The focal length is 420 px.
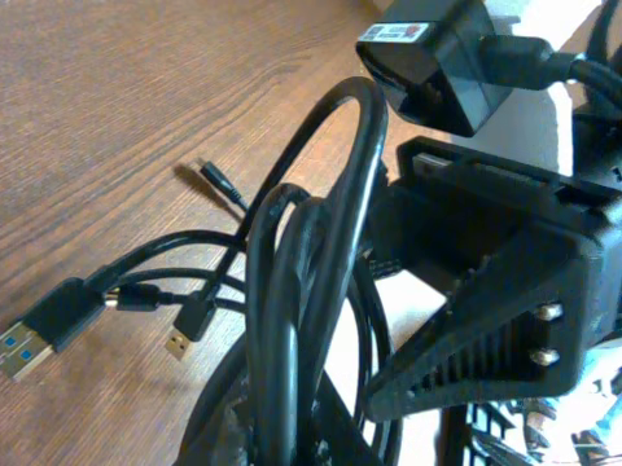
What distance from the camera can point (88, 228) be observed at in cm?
25.5

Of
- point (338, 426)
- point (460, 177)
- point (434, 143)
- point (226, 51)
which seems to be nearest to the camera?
point (338, 426)

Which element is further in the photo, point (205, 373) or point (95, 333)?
point (205, 373)

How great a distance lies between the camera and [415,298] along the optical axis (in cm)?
44.1

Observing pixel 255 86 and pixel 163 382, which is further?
pixel 255 86

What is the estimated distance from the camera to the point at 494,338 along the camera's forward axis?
142 mm

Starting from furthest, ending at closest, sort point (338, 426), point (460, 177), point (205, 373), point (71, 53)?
point (71, 53) > point (205, 373) > point (460, 177) > point (338, 426)

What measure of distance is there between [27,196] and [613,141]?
0.301 metres

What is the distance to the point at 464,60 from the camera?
0.429 ft

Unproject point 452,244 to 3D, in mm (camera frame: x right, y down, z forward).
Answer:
(59, 5, 179)

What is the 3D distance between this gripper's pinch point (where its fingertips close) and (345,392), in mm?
248

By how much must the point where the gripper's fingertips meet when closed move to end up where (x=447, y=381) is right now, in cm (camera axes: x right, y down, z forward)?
(5.0, 1.5, 4.5)

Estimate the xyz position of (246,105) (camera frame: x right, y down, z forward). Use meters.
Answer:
(-0.064, -0.126, 0.412)

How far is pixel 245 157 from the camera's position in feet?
1.236

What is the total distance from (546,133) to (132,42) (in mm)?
333

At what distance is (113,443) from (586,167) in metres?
0.257

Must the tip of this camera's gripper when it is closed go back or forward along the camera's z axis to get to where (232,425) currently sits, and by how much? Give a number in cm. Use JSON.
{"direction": "back", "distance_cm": 3.1}

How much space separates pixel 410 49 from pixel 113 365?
0.215 m

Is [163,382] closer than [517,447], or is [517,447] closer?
[163,382]

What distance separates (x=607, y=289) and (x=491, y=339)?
0.121 ft

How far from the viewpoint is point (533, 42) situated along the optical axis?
126 millimetres

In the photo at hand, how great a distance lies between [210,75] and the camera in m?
0.399

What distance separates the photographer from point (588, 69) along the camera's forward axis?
122mm

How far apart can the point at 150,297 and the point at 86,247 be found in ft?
0.216

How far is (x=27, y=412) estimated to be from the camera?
0.194 metres

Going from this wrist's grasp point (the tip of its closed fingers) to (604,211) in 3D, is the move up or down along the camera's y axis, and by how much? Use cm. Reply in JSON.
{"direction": "up", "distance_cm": 4.0}

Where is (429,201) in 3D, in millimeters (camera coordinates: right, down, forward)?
(49, -13, 177)
